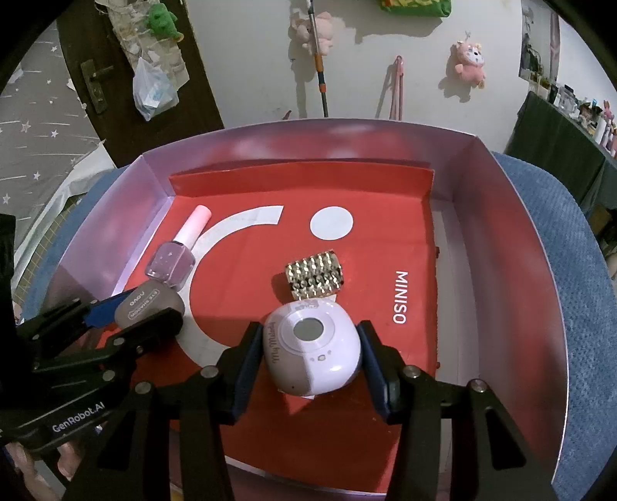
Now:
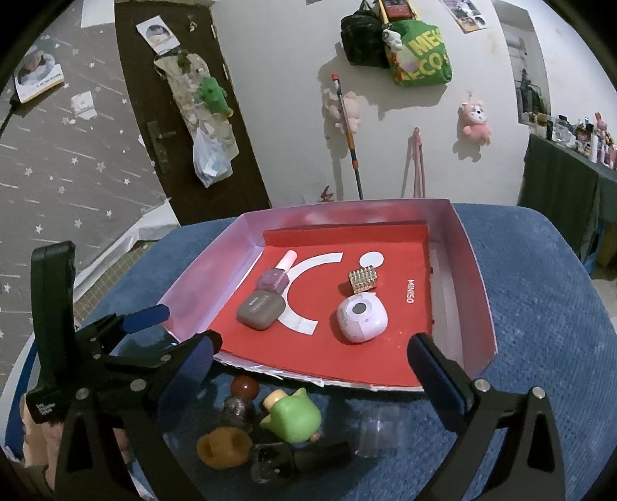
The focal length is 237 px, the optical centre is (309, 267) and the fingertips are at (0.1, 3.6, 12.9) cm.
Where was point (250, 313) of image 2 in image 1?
[127, 320]
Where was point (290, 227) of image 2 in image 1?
[212, 165]
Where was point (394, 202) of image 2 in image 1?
[375, 126]
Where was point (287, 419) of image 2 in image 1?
out of view
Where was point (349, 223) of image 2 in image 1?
[300, 158]
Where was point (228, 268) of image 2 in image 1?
[129, 235]
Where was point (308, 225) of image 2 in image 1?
[239, 160]
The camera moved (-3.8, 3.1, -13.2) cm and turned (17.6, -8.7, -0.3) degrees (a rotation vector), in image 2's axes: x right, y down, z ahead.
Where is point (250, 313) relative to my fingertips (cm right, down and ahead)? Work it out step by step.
In image 1: (127, 320)
Lens distortion: too large to triangulate
Estimated depth ~ 26.0 cm
Right of the camera ~ -6.7 cm
Down from the camera ~ 5.2 cm
From the fingertips = (right, down, depth) - fingertips = (-6.7, 5.2, 26.0) - (0.1, 3.6, 12.9) = (-6.8, 1.6, 13.1) cm
Is that point where the fingertips would close? no
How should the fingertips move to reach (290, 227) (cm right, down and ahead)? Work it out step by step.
In image 1: (212, 165)
Lens distortion: too large to triangulate
Estimated depth ~ 36.7 cm
Right of the camera = (x - centre x) * depth / focal length = (290 - 309) * 36.7 / 237 = -2.9 cm
Down from the camera = (y - centre y) * depth / focal length = (227 - 267) * 36.7 / 237 = -6.2 cm
From the fingertips = (right, down, depth) - fingertips = (-2.9, -6.2, 36.7) - (0.1, 3.6, 12.9) = (-3.0, -9.8, 23.8) cm
Is that point where the fingertips would close? no
